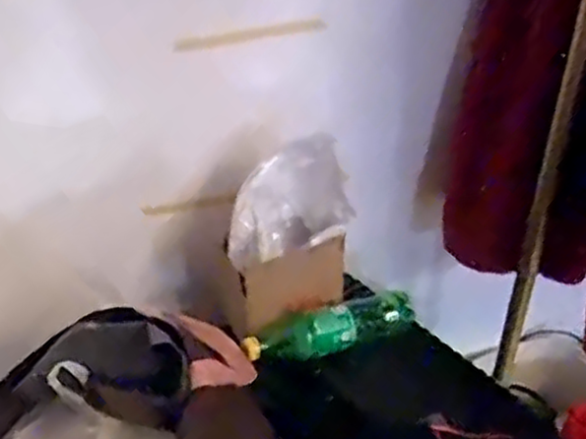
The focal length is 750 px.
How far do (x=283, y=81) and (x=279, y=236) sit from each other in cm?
18.8

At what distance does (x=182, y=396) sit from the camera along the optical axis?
0.654 m

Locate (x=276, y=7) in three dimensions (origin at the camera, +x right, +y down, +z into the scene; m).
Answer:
(-0.019, -0.238, 0.842)

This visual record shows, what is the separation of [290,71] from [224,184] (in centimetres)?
15.6

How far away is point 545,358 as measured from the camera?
1.223m

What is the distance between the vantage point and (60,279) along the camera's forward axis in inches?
35.72

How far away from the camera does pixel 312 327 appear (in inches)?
33.95

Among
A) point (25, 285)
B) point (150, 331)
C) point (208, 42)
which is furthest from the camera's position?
point (25, 285)

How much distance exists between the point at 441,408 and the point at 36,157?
555 millimetres

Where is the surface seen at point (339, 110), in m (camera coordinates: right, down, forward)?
(0.056, -0.132, 0.910)

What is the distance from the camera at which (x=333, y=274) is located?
0.906 meters

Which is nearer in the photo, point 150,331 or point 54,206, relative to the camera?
point 150,331

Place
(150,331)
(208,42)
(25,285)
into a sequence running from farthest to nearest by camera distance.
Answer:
(25,285) → (208,42) → (150,331)

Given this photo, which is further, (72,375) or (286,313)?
(286,313)

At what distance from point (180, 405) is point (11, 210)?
37.0 cm

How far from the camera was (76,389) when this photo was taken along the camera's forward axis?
680 millimetres

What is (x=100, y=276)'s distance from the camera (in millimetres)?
920

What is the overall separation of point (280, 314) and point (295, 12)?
0.342m

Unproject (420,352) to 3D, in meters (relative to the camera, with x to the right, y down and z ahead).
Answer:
(0.147, 0.155, 0.870)

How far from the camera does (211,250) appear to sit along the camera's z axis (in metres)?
0.881

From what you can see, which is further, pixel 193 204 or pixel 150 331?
pixel 193 204

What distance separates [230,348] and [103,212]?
265mm

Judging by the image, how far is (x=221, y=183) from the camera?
89.7cm
